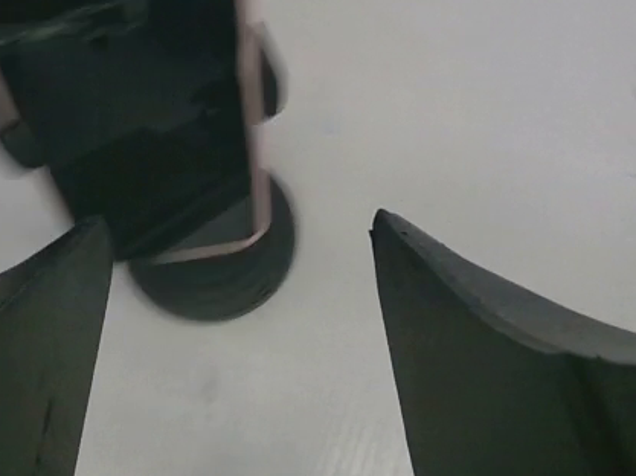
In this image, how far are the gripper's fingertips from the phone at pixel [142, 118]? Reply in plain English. About 63 mm.
